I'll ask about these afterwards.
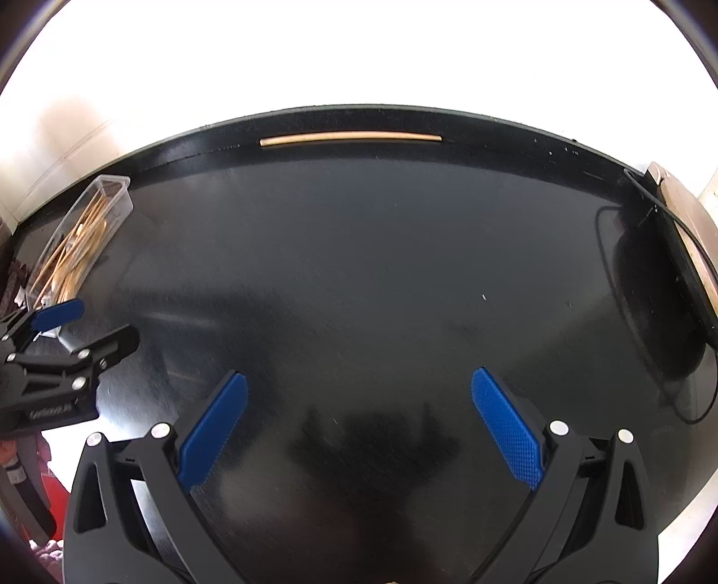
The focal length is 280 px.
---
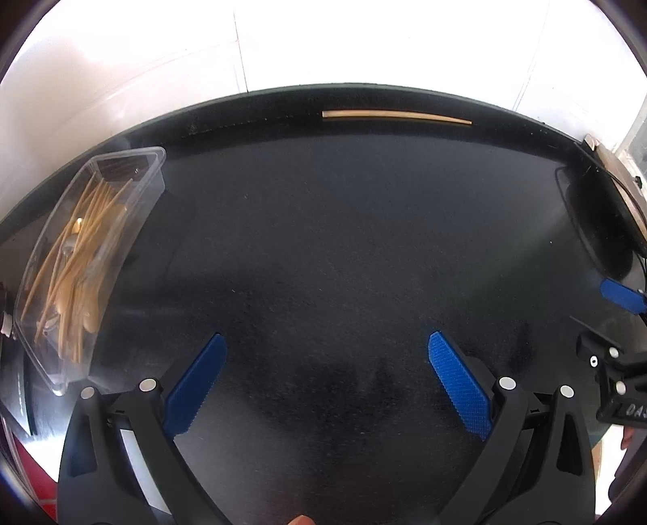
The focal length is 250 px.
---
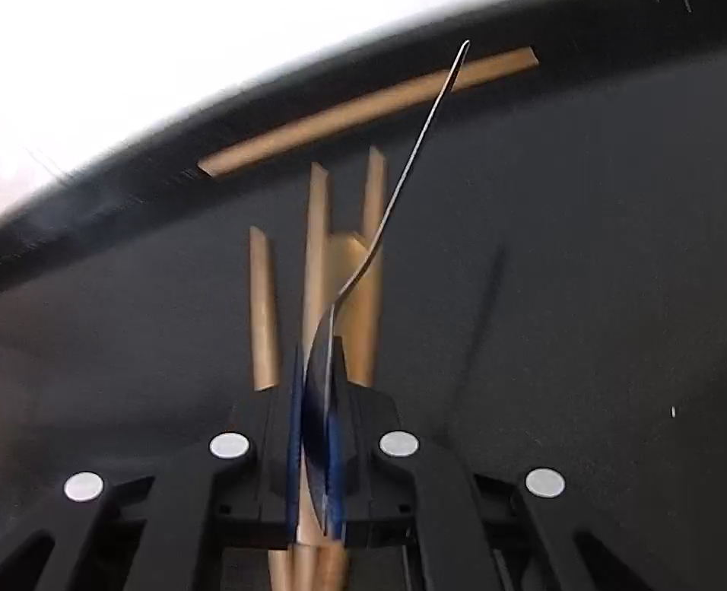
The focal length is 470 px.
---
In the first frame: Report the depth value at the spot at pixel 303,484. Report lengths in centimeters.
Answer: The z-distance from the camera to the spot at pixel 303,484 is 11.3 cm.
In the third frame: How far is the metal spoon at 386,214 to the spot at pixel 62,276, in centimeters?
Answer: As the crow flies, the metal spoon at 386,214 to the spot at pixel 62,276 is 28.7 cm.
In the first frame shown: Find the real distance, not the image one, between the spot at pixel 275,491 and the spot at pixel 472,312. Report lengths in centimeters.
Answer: The spot at pixel 275,491 and the spot at pixel 472,312 sit about 14.6 cm from each other.
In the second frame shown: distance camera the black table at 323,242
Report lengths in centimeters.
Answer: The camera depth at the black table at 323,242 is 19.9 cm.
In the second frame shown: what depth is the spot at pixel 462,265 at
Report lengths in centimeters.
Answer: The spot at pixel 462,265 is at a depth of 18.4 cm.
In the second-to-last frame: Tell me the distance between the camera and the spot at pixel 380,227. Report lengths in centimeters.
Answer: The spot at pixel 380,227 has a depth from the camera of 20.5 cm.
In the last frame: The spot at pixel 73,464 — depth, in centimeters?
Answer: The spot at pixel 73,464 lies at roughly 24.5 cm from the camera.
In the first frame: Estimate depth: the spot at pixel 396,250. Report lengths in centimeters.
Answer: The z-distance from the camera to the spot at pixel 396,250 is 17.6 cm.
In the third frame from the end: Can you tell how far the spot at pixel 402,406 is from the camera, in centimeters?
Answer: The distance from the camera to the spot at pixel 402,406 comes out to 13.0 cm.
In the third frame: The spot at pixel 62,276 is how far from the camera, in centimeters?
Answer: Looking through the camera, the spot at pixel 62,276 is about 33.8 cm away.
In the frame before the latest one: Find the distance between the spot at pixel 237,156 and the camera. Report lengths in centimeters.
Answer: From the look of it, the spot at pixel 237,156 is 25.8 cm from the camera.
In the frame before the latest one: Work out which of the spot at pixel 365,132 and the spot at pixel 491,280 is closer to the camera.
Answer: Of the two, the spot at pixel 365,132 and the spot at pixel 491,280, the one nearest the camera is the spot at pixel 491,280.
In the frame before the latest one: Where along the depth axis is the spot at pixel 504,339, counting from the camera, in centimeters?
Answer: Relative to the camera, the spot at pixel 504,339 sits at a depth of 15.1 cm.
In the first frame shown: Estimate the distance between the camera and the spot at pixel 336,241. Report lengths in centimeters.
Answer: The spot at pixel 336,241 sits 18.4 cm from the camera.
